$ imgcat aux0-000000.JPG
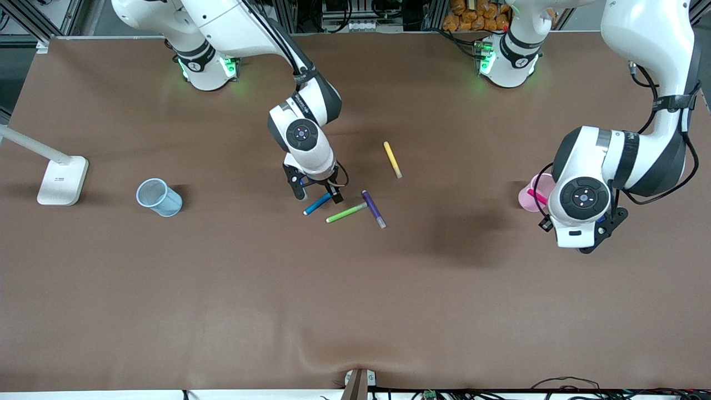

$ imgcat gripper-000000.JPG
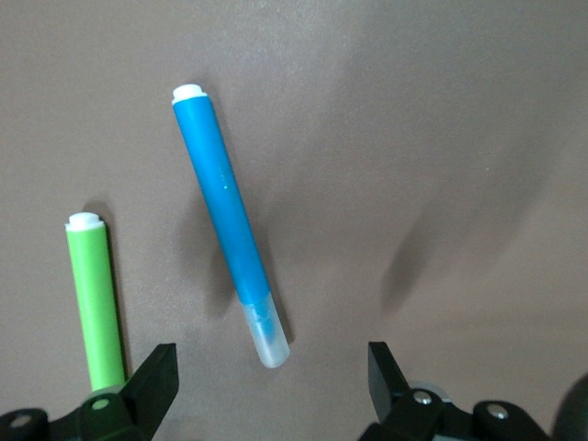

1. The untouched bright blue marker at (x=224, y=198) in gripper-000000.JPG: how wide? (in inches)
approx. 0.6 inches
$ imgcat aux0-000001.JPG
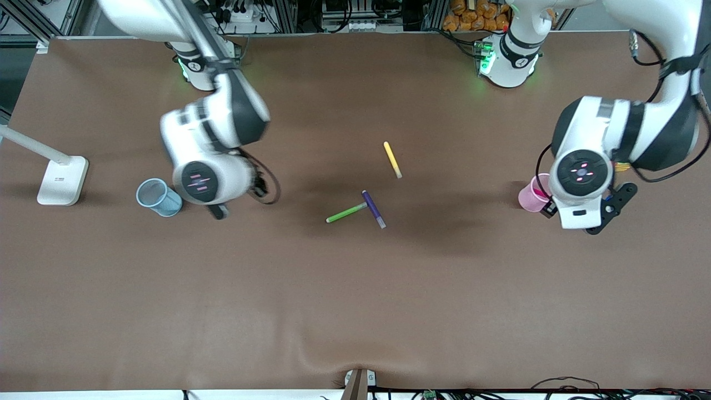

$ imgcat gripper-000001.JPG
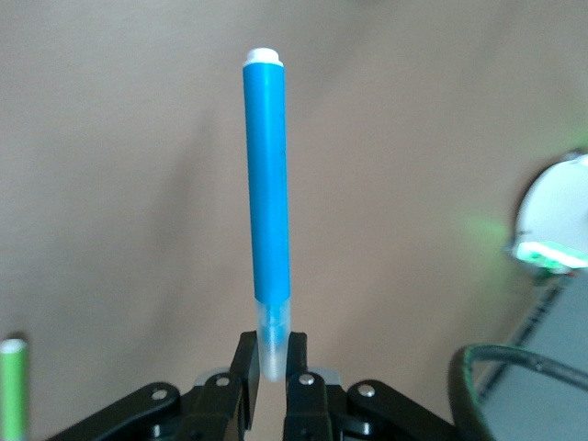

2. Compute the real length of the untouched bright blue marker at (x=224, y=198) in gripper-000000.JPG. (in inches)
approx. 5.2 inches
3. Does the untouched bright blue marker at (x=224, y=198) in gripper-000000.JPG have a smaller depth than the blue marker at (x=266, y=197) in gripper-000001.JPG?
no
